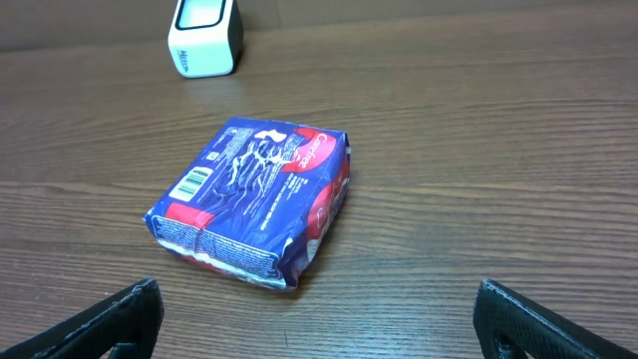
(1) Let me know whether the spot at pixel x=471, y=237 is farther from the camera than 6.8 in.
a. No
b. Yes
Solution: b
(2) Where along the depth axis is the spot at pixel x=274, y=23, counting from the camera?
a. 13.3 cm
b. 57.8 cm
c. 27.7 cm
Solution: b
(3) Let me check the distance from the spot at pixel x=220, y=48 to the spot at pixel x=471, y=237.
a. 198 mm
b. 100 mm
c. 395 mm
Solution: c
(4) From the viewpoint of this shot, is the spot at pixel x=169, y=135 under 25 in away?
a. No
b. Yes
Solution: b
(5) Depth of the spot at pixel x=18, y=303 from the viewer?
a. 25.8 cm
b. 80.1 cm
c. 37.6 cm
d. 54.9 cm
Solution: a
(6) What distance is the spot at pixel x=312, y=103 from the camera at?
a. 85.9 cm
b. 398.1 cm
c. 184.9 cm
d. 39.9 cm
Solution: d
